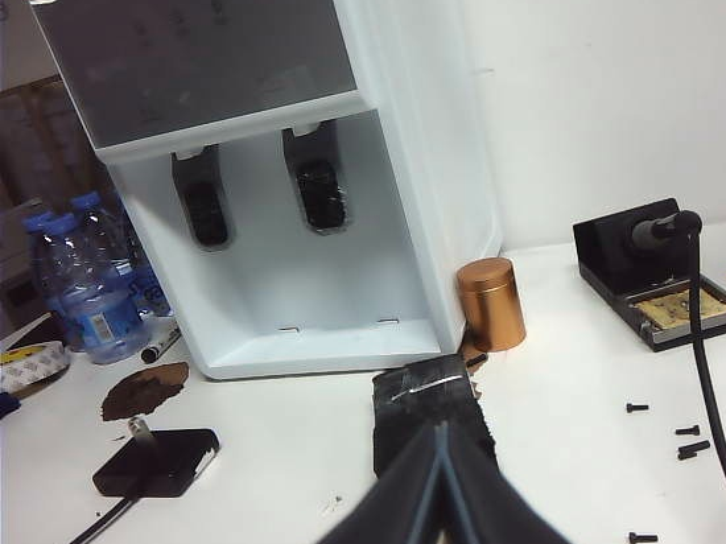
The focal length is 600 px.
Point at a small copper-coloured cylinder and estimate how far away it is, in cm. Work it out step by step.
Pixel: (491, 304)
Endpoints: (481, 259), (500, 351)
Size in pixels = √((500 − 481)² + (351 − 259)²) = 94 px
Actual size ≈ 7.5 cm
Distance from the camera = focal length × actual size ÷ size in pixels = 600 × 7.5 ÷ 94 = 47.9 cm
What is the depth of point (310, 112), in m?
0.39
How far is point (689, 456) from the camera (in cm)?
32.9
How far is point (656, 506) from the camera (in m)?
0.30
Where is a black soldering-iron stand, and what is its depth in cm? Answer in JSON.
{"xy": [660, 284], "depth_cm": 48.6}
